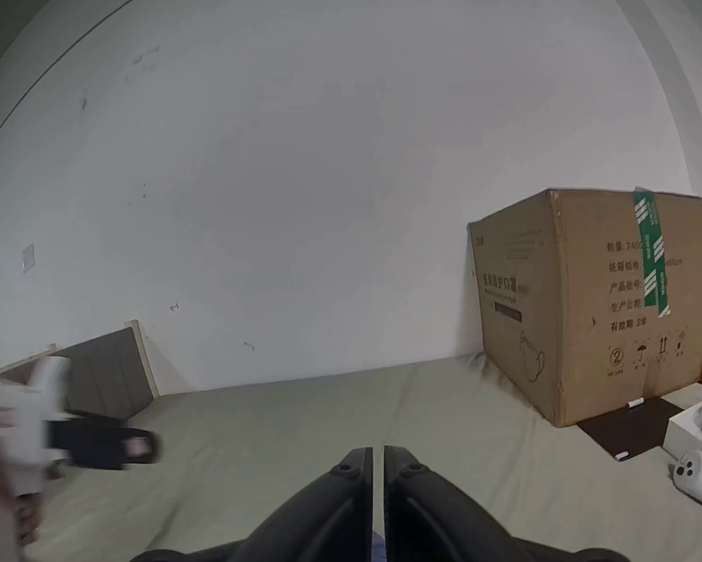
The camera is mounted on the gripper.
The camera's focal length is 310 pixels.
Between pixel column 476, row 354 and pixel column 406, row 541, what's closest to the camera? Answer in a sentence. Of pixel column 476, row 354 and pixel column 406, row 541, the lower depth value goes to pixel column 406, row 541.
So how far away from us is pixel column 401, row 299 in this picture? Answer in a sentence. In camera coordinates, pixel column 401, row 299 has a depth of 111.5 cm.
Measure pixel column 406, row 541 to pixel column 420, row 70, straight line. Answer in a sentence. The Euclidean distance from pixel column 406, row 541 to pixel column 420, row 70 measures 139.0 cm.
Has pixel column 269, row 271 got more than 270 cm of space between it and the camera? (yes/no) no
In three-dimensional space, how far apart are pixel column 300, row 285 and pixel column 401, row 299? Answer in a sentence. The distance from pixel column 300, row 285 to pixel column 401, row 299 is 38.4 cm.
